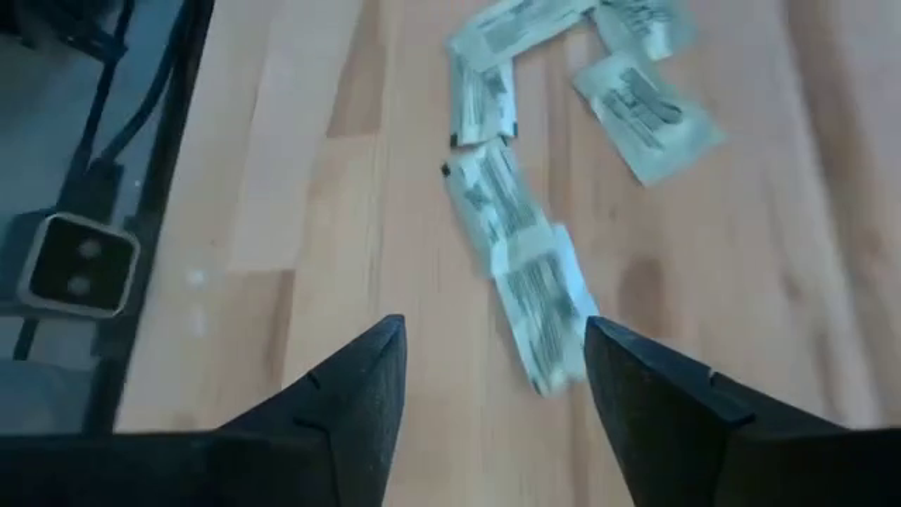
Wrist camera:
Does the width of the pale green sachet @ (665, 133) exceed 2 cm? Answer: Yes
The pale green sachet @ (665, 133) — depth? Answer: 18.5 cm from the camera.
